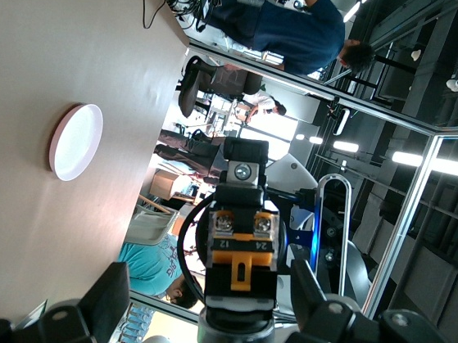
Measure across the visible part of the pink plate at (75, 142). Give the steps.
Physical size ≈ 17.6 cm
Edges: (60, 179), (90, 104)
Size in pixels = √((90 - 60)² + (179 - 104)²) = 81 px
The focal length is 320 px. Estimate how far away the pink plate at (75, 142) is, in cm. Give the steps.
Depth = focal length × physical size / size in pixels = 320 × 17.6 / 81 = 69.5 cm
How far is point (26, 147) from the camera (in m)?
0.558
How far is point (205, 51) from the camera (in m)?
1.368
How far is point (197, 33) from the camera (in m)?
1.312
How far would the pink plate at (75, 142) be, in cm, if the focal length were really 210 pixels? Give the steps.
Depth = focal length × physical size / size in pixels = 210 × 17.6 / 81 = 45.6 cm
